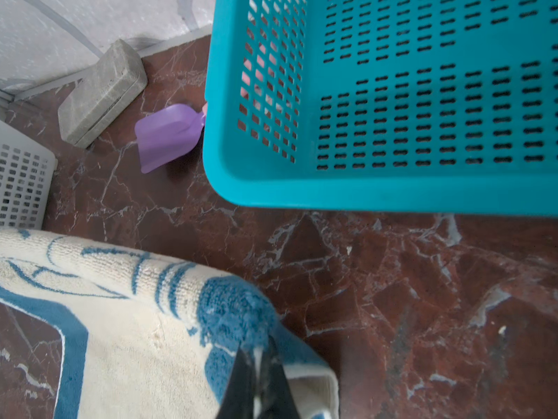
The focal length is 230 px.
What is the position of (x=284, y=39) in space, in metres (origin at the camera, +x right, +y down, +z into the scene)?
(0.003, -0.133, 0.199)

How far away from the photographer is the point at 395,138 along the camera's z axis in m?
0.205

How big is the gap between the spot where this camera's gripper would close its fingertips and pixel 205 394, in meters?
0.184

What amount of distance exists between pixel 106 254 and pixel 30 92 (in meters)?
0.640

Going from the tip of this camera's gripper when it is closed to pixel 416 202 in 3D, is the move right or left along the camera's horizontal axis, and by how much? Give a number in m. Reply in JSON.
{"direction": "right", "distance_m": 0.066}

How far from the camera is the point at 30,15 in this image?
32.2 centimetres

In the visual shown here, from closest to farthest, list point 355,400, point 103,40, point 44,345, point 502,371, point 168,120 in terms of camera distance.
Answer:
point 502,371 → point 355,400 → point 168,120 → point 44,345 → point 103,40

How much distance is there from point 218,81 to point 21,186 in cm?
40.5

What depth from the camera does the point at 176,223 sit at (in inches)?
10.71

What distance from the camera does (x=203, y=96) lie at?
0.287m

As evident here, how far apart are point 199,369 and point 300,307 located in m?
0.120

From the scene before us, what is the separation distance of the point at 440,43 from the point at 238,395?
0.864ft

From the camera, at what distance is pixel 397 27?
21.8 cm

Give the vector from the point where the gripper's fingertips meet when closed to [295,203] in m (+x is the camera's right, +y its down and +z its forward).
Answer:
(0.019, -0.054, 0.024)

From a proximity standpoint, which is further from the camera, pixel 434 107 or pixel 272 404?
pixel 434 107

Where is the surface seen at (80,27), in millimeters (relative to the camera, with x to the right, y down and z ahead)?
(-314, -269, 341)

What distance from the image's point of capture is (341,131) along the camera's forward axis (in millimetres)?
219

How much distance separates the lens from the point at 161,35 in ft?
1.133

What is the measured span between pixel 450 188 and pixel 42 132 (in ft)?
2.071

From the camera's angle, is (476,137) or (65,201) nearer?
(476,137)

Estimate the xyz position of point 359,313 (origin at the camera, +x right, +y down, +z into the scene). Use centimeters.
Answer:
(6.3, 7.8, 19.7)

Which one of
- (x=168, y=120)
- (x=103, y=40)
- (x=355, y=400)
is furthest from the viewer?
(x=103, y=40)

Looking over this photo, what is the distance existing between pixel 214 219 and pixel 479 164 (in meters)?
0.229

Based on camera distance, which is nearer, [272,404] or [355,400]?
[272,404]

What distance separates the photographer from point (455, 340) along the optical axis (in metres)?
0.176

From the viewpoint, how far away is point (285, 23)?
0.200 meters

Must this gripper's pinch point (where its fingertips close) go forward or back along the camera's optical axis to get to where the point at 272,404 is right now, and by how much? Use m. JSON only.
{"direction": "back", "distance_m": 0.032}
